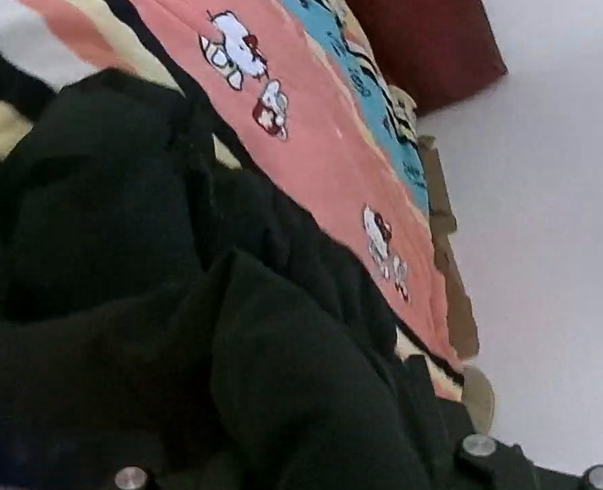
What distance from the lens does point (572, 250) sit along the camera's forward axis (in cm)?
108.9

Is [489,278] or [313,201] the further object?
[489,278]

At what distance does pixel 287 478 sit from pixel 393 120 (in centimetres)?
146.8

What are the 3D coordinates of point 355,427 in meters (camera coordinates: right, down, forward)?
(0.010, 0.036, 0.075)

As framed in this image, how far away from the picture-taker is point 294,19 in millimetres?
909

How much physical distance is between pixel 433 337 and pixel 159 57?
35.87 inches

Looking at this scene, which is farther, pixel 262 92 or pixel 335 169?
pixel 335 169

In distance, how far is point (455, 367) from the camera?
3.286 ft

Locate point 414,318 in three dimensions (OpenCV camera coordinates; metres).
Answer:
(0.272, 0.180, 0.978)

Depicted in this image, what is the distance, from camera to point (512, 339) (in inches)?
41.85

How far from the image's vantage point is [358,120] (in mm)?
1121

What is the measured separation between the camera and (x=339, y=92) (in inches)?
41.36

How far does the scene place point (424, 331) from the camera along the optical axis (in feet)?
3.29

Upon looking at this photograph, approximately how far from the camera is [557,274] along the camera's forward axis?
1.08m

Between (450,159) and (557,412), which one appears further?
(450,159)

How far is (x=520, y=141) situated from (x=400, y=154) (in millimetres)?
517

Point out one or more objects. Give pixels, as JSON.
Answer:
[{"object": "dark navy puffer jacket", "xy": [123, 275]}]

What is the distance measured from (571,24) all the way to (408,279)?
1495mm
